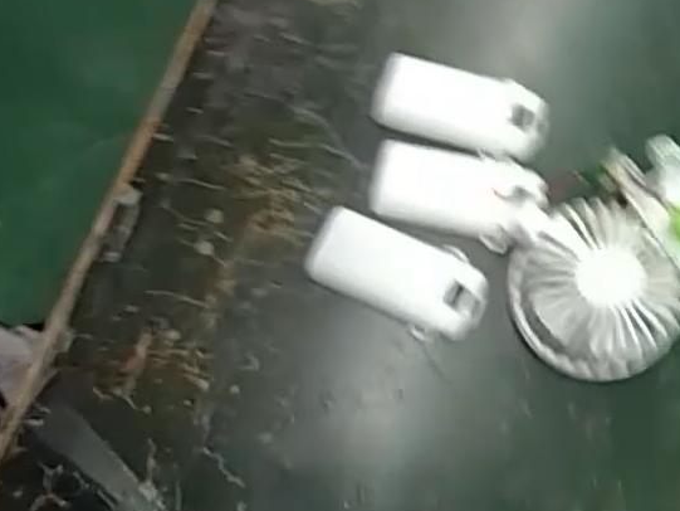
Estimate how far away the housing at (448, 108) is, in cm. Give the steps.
Edges: (375, 88), (547, 130)
True size ~ 10.3 cm
Size in the image = sqrt((547 - 375)**2 + (130 - 88)**2) = 177 px
Focal length ~ 740 px
Distance = focal length * true size / size in the image = 740 * 10.3 / 177 = 43.1 cm
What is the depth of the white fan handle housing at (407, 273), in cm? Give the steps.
Edges: (316, 235), (482, 314)
True size ~ 9.9 cm
Size in the image = sqrt((482 - 316)**2 + (314 - 235)**2) = 184 px
Distance = focal length * true size / size in the image = 740 * 9.9 / 184 = 39.8 cm
